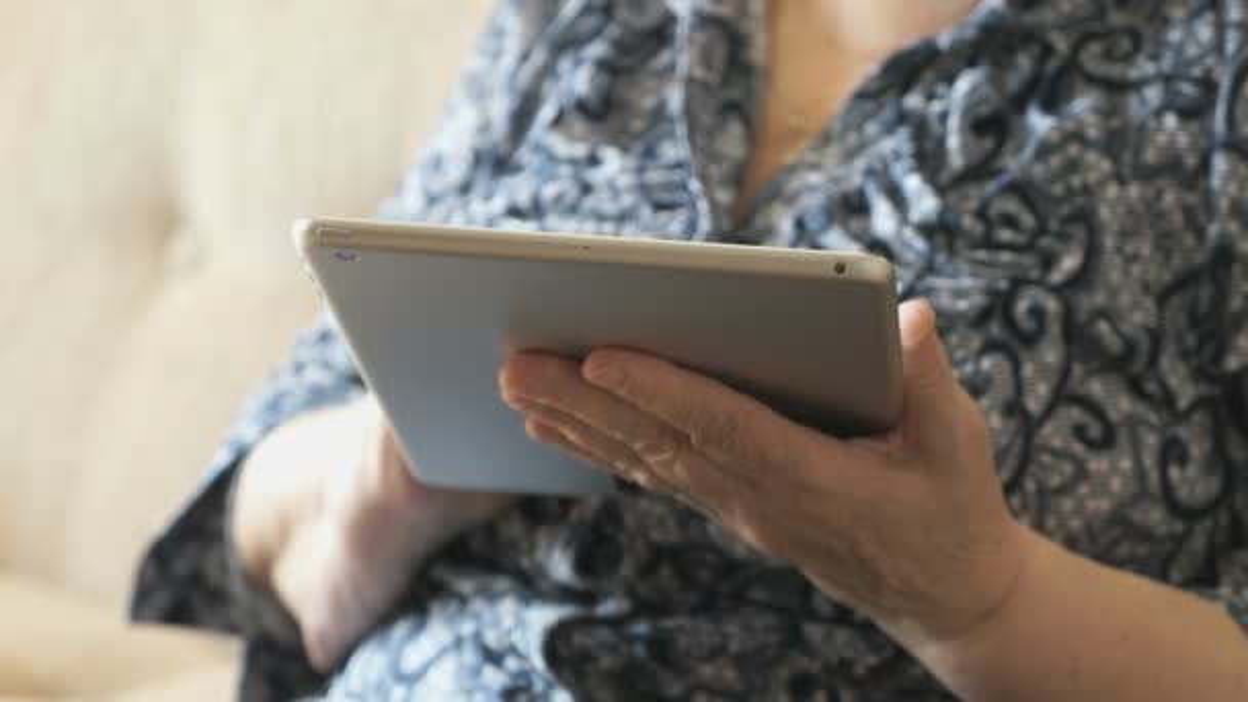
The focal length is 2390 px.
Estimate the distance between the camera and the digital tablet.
0.686m
